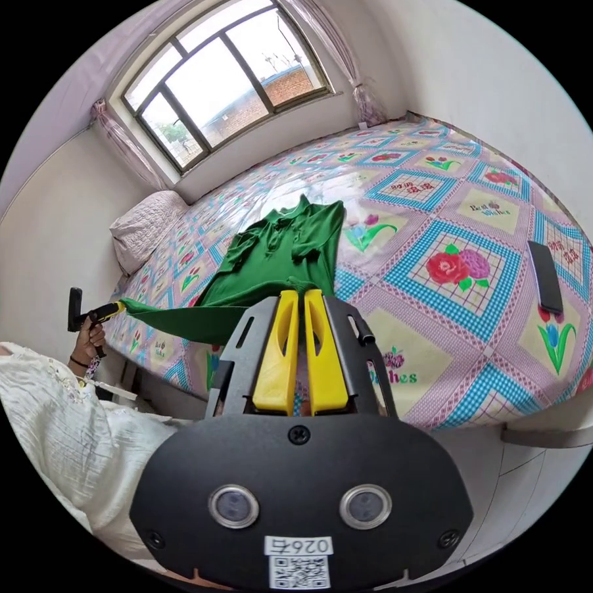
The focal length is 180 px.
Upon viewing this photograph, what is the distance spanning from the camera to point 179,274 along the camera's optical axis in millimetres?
1129

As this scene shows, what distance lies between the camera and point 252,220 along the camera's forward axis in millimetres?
1044

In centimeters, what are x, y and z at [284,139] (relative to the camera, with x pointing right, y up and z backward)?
(-17.1, 191.8, -178.0)

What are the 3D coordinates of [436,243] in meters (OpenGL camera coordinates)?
(0.381, 0.145, -0.403)

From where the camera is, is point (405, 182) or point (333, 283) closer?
point (333, 283)

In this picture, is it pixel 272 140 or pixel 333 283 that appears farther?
pixel 272 140

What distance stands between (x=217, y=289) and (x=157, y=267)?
55.96 inches

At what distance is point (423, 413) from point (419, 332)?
0.534ft

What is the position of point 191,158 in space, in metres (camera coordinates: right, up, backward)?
(-1.725, 2.206, -2.210)

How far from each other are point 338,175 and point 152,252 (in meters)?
2.495

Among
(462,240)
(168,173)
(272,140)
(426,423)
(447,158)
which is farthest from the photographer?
(168,173)

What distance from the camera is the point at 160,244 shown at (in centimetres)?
209.8

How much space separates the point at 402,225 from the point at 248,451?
2.043 ft

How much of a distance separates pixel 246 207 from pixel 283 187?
0.306 m

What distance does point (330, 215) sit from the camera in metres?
0.614

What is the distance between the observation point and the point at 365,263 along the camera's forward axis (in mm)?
476

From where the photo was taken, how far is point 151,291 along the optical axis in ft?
4.154

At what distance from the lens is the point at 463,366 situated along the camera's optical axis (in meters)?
0.252

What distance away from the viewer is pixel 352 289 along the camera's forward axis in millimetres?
453

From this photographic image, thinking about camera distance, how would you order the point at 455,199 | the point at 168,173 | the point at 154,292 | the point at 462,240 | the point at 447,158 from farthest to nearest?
1. the point at 168,173
2. the point at 154,292
3. the point at 447,158
4. the point at 455,199
5. the point at 462,240

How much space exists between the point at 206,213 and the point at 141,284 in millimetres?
1028

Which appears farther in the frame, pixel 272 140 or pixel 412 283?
pixel 272 140

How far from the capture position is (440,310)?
1.056 feet
